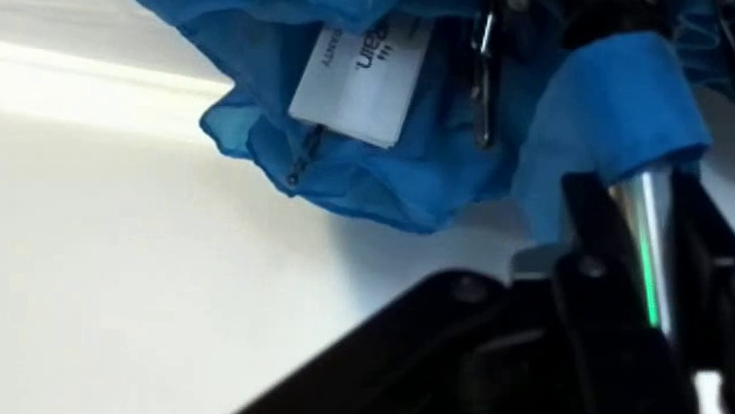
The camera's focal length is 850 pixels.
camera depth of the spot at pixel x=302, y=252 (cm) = 25.7
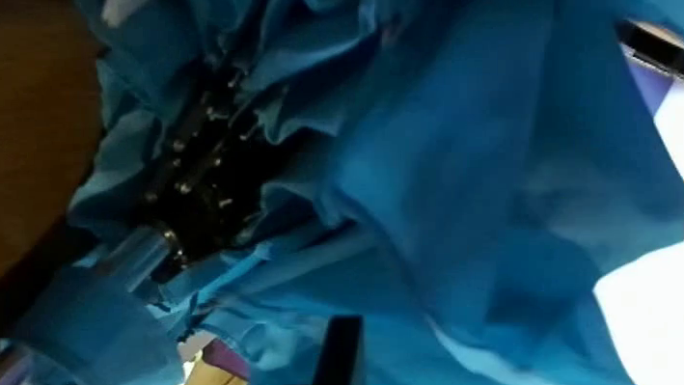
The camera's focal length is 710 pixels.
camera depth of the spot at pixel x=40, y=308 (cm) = 19.7
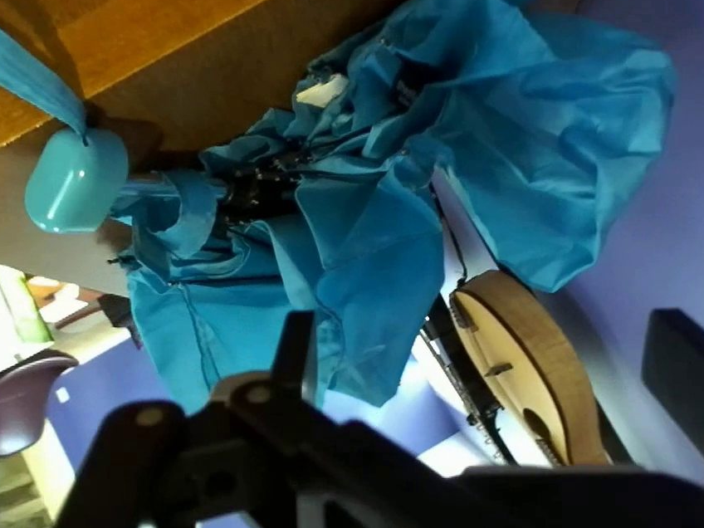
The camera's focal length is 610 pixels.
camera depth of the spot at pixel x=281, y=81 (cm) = 31.1
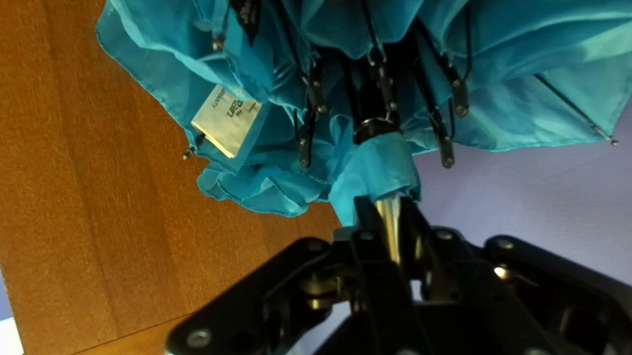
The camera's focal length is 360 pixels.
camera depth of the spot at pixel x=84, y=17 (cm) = 33.0
